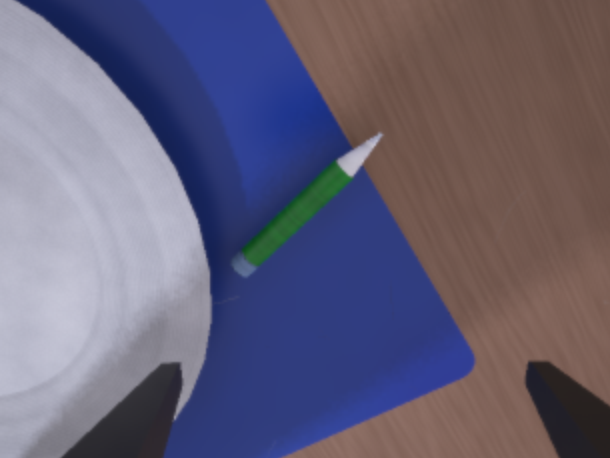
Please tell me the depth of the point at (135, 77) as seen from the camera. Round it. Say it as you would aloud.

twenty-three centimetres

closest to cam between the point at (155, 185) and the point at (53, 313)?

the point at (155, 185)

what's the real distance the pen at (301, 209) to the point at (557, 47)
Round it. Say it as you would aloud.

eleven centimetres

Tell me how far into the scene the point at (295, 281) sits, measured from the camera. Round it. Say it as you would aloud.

twenty-six centimetres

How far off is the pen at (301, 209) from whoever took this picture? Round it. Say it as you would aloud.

twenty-four centimetres

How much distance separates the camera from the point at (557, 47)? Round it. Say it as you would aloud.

twenty-two centimetres

